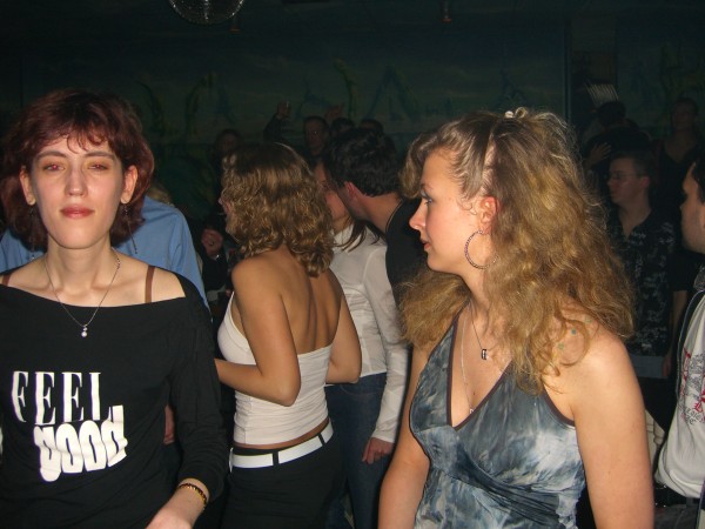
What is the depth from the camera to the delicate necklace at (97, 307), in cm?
119.0
